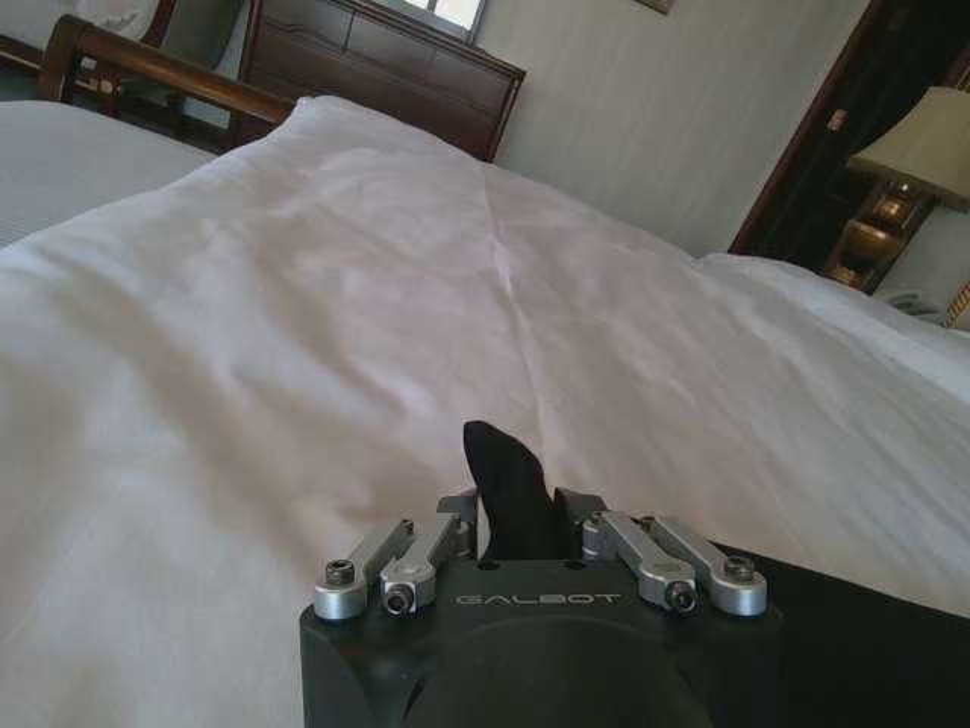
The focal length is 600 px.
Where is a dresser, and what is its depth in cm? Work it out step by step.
Pixel: (358, 52)
Opposite edges: (249, 24), (511, 108)
Span in the image = sqrt((511 - 249)^2 + (108 - 24)^2) = 275 px
True span ≈ 113.7 cm
Depth = focal length * true span / span in the image = 600 * 113.7 / 275 = 248.1 cm
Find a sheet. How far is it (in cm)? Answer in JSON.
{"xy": [250, 349], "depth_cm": 29.2}
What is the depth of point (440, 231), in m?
0.601
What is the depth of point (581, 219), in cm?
102.9
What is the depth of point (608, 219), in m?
1.235
